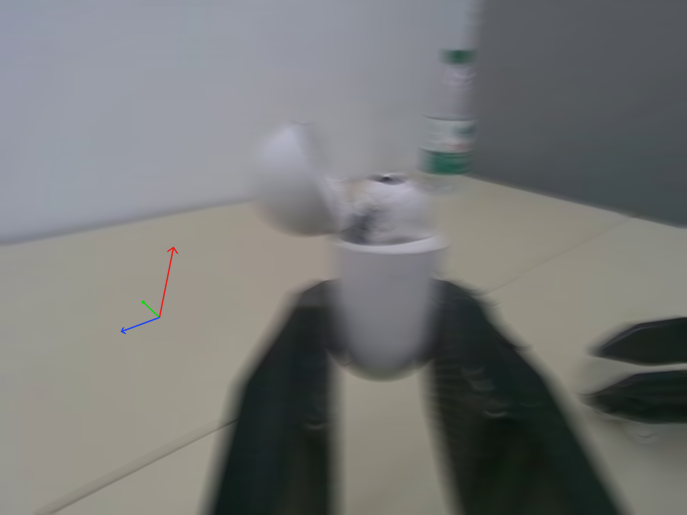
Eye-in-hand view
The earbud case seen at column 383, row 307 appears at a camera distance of 7 cm.
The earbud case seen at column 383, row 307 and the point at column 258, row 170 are 3 cm apart.
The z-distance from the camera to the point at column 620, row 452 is 23 cm.
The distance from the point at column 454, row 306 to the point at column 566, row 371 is 26 cm.
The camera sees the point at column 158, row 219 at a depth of 57 cm.
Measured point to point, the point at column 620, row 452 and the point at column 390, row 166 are 69 cm apart.
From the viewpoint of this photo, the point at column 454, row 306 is 8 cm away.
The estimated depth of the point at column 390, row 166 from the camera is 85 cm.
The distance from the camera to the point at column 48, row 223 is 51 cm.
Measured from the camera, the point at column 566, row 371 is 29 cm away.
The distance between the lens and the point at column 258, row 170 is 7 cm.
